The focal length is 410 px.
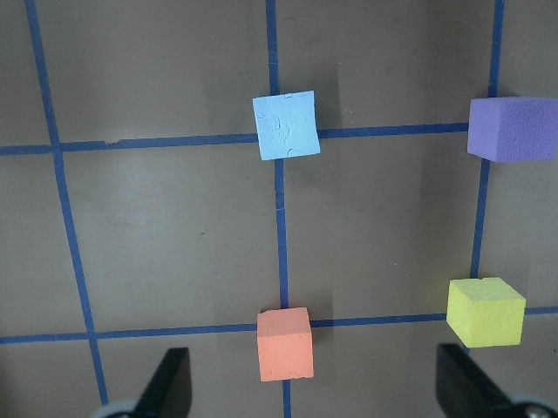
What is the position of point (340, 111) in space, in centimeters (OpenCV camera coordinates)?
(6.5, -10.7, 44.3)

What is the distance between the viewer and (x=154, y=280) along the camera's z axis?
49.3 cm

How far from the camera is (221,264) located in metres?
0.49

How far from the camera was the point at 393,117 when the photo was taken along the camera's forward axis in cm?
44.7

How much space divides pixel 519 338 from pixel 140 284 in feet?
1.46

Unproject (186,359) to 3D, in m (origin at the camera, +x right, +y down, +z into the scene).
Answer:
(-0.033, 0.052, 0.140)

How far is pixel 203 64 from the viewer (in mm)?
426

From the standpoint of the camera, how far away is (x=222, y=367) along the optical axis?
0.53 meters

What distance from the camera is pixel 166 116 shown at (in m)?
0.44

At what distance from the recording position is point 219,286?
49.7cm

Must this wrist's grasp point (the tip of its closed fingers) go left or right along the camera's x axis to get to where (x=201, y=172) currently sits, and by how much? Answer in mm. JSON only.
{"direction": "left", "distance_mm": 101}

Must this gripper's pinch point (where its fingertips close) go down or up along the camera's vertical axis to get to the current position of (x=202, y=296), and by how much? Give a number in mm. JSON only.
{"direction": "down", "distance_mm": 51}

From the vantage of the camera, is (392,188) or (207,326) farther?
(207,326)

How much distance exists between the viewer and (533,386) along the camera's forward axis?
0.55 meters

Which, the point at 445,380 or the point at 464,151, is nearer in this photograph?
the point at 445,380

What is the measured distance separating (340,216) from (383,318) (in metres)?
0.15

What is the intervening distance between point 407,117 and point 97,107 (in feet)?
1.11

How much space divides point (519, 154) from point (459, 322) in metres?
0.21

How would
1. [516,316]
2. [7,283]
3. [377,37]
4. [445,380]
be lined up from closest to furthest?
[445,380], [377,37], [516,316], [7,283]

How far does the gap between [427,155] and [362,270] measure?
156 mm

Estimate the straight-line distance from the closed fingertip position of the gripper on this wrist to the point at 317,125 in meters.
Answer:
0.33

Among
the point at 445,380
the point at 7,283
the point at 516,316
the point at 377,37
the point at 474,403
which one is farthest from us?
the point at 7,283

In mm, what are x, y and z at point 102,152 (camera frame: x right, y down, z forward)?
(-197, -62, 449)

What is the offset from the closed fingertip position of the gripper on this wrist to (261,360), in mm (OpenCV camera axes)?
(-33, 113, 297)

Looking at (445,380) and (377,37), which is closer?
(445,380)

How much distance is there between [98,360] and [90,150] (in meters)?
0.27

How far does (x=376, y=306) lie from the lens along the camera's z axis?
511 mm
